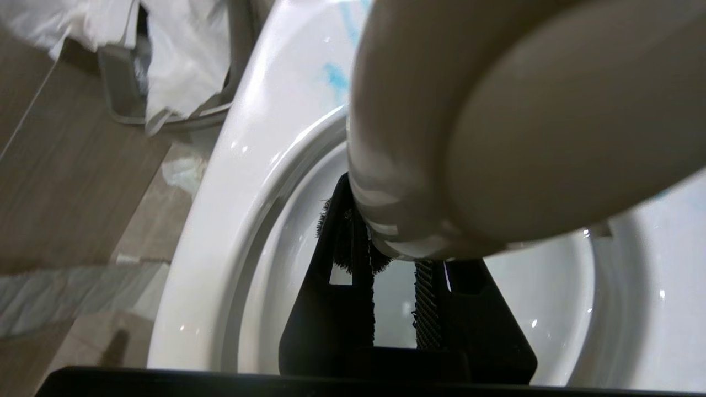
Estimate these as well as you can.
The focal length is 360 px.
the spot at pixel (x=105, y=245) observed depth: 69.4 cm
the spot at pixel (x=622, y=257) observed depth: 26.5 cm
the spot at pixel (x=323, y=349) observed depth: 7.1 cm
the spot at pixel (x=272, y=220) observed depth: 31.5 cm
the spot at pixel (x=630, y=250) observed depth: 25.7 cm
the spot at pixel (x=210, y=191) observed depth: 26.2 cm
